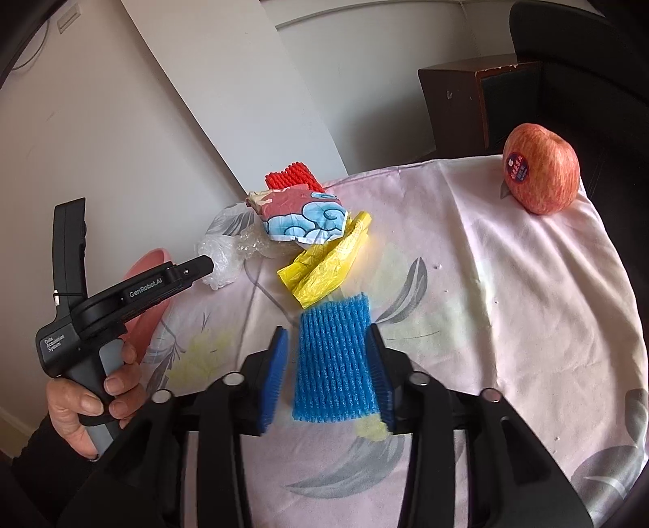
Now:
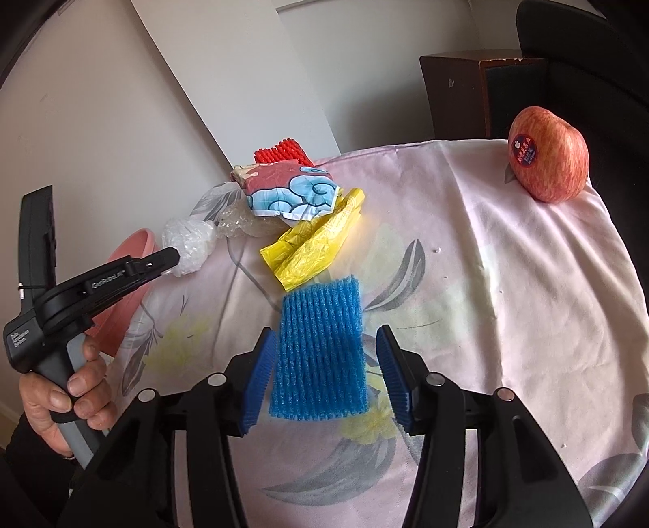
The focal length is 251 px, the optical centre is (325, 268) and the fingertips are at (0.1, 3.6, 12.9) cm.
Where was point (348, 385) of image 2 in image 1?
[361, 389]
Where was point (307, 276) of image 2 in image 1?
[322, 294]
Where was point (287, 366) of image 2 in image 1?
[308, 375]
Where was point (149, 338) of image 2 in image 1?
[171, 353]
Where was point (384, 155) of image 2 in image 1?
[387, 176]
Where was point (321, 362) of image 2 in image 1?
[338, 371]
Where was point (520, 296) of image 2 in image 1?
[514, 305]
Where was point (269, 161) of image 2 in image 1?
[281, 186]
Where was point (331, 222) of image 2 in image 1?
[341, 245]
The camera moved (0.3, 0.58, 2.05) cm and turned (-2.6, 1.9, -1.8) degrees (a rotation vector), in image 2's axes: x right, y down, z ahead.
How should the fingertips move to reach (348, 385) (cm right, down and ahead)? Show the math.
Match in image 1: (361, 389)
Lens distortion: small
With the camera's turn undone = (361, 389) rotated by (2.6, -1.9, 1.8) degrees = (348, 376)
Parallax in y = 376 - 385 = -9 px, too small to triangulate
Depth: about 12.6 cm
Right of the camera: about 1.2 cm
Down from the camera: about 6.4 cm
From the fingertips = (right, down, depth) - fingertips = (1.2, 6.4, 12.6) - (0.1, 3.6, 12.9) = (1.1, 2.8, -0.3) cm
Between the fingers? no
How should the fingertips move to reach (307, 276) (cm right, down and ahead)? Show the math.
Match in image 1: (322, 294)
Lens distortion: small
With the camera's turn undone = (322, 294) rotated by (2.6, -1.9, 1.8) degrees = (313, 282)
Parallax in x = 313 - 307 = 6 px, too small to triangulate
Depth: about 18.2 cm
Right of the camera = (x - centre x) * depth / focal length = (307 - 325) * 18.2 / 251 = -1.3 cm
Down from the camera = (y - centre y) * depth / focal length = (276 - 268) * 18.2 / 251 = 0.6 cm
From the fingertips = (right, down, depth) - fingertips = (-1.3, 0.6, 18.2) - (0.1, 3.6, 12.9) = (-1.4, -3.0, 5.3) cm
Between the fingers? no
